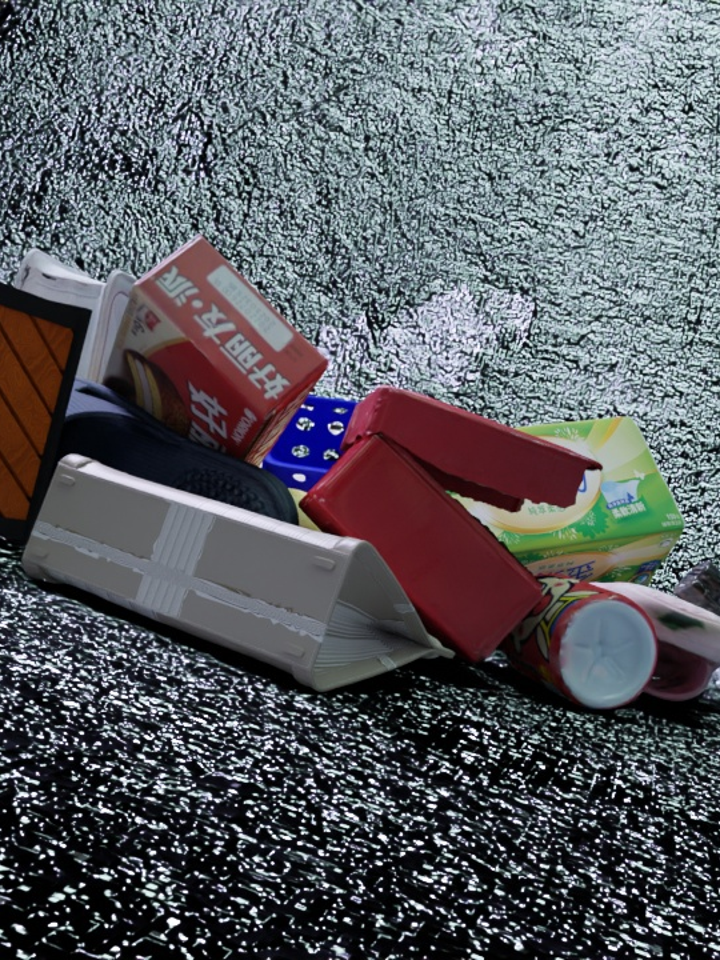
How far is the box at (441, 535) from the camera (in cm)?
67.1
